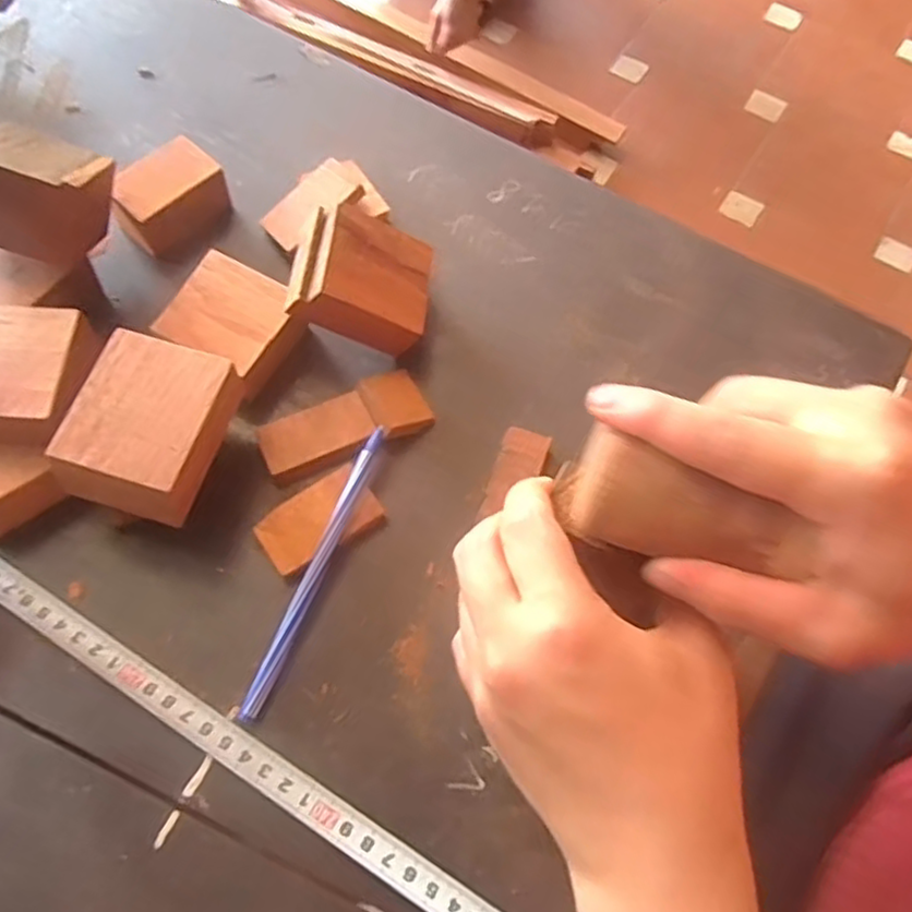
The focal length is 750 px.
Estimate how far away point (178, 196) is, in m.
0.389
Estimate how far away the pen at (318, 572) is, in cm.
33.3
